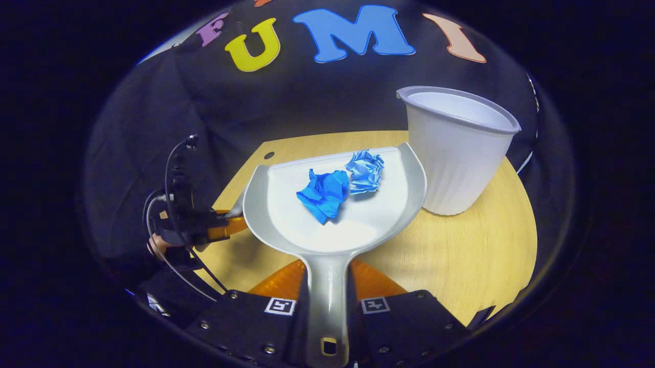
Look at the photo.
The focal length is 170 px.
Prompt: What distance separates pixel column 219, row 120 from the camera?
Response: 20.9in

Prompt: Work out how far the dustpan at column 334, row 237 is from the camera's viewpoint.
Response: 6.0in

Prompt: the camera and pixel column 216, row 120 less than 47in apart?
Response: Yes

